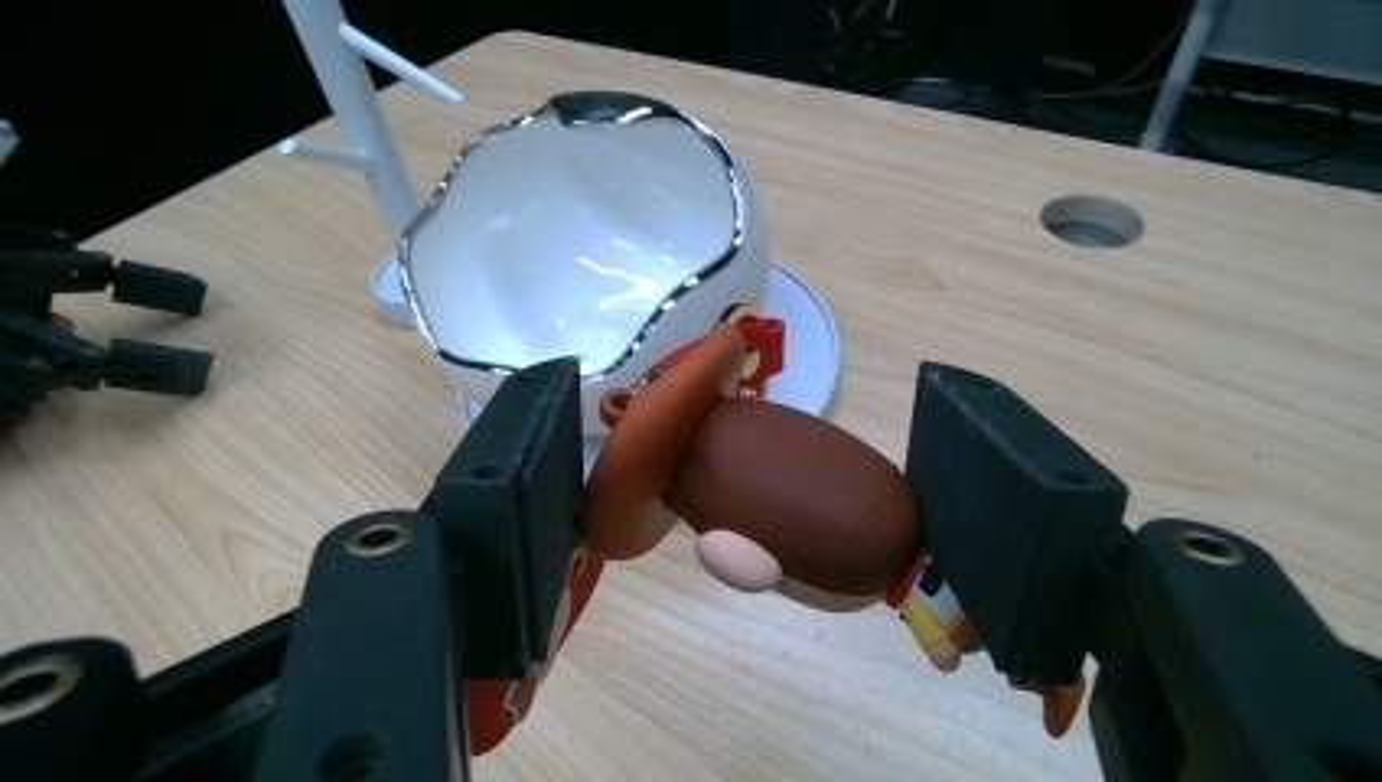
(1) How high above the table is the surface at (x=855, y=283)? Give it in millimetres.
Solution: 0 mm
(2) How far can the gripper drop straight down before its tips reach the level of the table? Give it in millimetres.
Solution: 142 mm
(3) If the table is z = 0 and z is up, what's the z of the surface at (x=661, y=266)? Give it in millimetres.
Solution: 44 mm
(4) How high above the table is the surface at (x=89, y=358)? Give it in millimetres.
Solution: 46 mm
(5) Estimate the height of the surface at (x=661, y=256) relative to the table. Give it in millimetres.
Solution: 48 mm
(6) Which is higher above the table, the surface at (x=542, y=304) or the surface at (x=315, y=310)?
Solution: the surface at (x=542, y=304)
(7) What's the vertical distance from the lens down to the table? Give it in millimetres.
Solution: 229 mm
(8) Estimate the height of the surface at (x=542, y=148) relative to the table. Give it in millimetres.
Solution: 93 mm
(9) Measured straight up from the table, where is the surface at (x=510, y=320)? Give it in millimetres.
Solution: 47 mm
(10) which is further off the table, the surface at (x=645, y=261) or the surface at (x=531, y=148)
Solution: the surface at (x=531, y=148)
